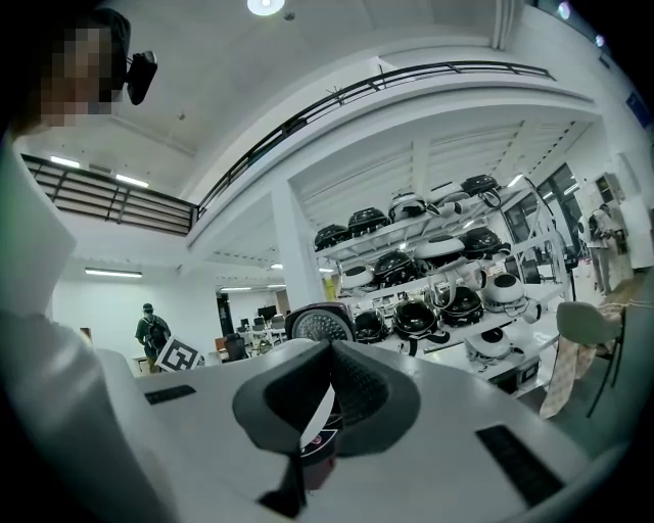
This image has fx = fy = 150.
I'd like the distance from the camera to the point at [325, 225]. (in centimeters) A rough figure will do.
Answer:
Approximately 313 cm.
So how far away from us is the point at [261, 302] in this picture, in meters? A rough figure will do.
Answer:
Approximately 5.94 m.
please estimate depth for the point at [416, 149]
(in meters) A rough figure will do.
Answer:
The point at [416, 149] sits about 1.48 m away.
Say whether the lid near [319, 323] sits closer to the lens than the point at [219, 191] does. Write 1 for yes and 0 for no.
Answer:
1
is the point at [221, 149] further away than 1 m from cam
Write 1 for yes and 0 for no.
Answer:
1
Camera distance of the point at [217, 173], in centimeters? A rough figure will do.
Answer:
Somewhere near 319 cm.
